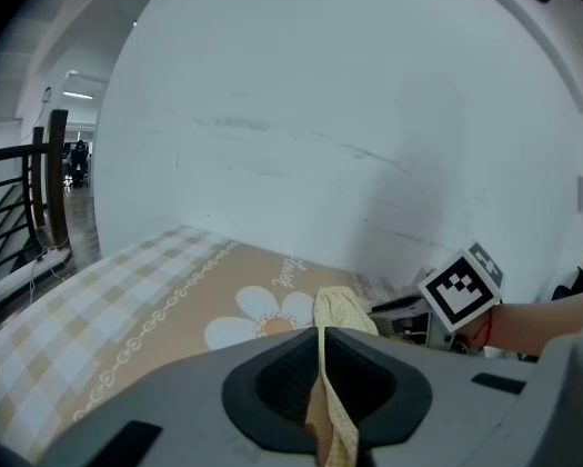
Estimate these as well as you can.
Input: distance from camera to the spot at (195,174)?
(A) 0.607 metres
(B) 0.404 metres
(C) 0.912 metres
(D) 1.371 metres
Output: B
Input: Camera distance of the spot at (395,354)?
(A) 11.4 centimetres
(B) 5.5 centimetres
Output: B
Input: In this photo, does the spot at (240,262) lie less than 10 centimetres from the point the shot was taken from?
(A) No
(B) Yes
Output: A
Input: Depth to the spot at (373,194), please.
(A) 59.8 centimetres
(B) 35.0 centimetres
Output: B
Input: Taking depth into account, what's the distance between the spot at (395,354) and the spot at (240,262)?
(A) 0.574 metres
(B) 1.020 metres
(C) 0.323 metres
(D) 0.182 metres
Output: C
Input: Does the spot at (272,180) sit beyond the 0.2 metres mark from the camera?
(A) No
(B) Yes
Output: B
